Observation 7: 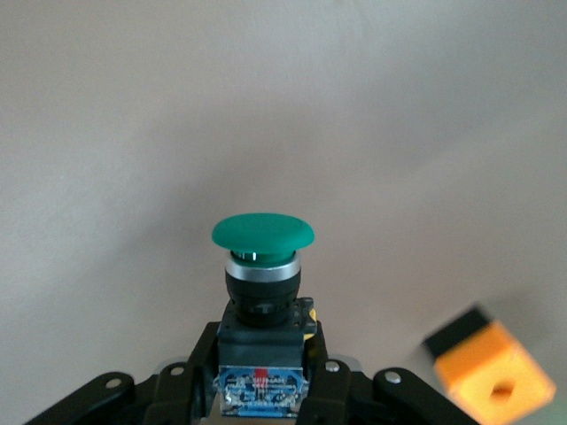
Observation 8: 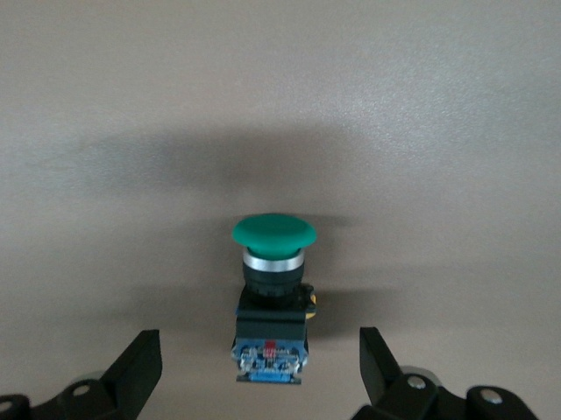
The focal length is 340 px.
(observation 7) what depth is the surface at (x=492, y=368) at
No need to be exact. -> ~31cm
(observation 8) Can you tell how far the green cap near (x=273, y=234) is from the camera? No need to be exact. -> ~15cm
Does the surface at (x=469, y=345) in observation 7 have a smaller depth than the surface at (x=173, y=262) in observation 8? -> No
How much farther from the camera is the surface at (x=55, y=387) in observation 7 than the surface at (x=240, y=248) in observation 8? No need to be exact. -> 20cm
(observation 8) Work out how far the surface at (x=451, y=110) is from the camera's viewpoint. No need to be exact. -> ~16cm
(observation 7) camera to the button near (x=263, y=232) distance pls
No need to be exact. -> ~12cm
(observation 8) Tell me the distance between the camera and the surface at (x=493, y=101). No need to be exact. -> ~15cm
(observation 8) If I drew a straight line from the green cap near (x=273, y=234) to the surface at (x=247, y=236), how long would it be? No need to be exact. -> ~1cm
